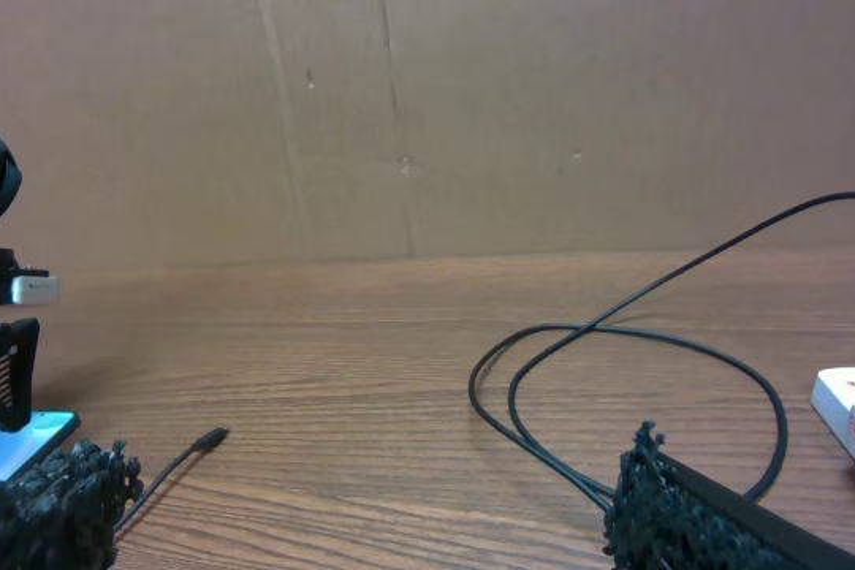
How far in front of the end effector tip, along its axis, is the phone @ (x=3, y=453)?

About 24.0 centimetres

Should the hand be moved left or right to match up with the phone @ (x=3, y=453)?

Left

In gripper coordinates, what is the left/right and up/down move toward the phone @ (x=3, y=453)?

Left: 29.8 centimetres; down: 22.2 centimetres

